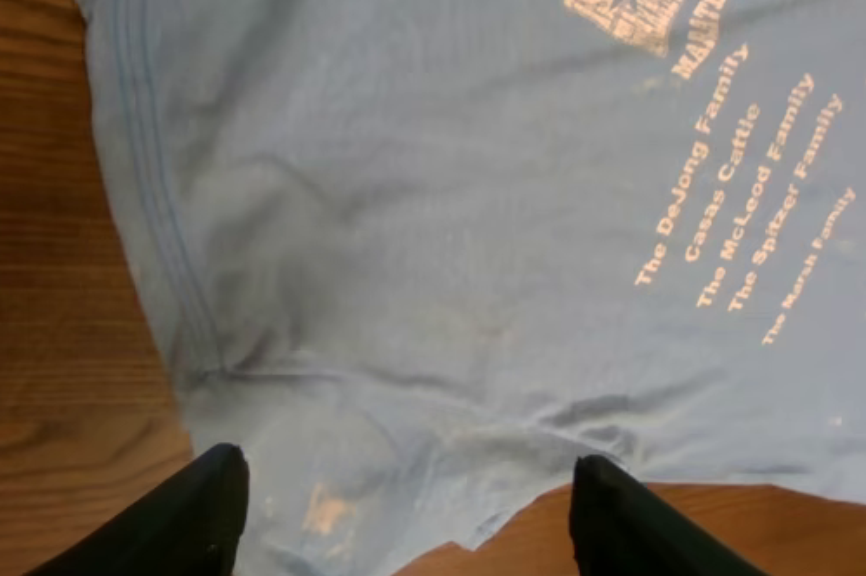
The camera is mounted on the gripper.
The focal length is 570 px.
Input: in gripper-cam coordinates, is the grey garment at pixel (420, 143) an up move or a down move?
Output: up
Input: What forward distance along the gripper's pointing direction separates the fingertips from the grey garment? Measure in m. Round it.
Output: roughly 0.15 m
